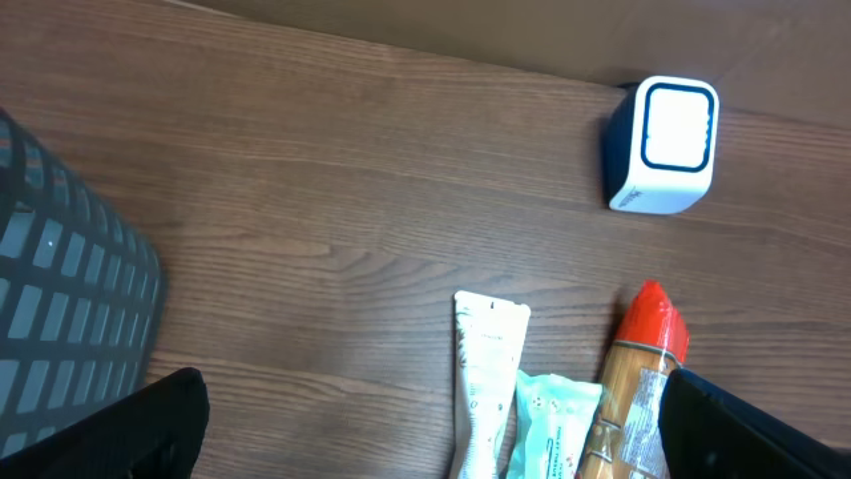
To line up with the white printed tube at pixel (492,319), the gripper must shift right.
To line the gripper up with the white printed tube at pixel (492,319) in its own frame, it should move 63 millimetres to the right and 181 millimetres down.
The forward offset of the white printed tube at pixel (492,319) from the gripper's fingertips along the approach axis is 272 millimetres.
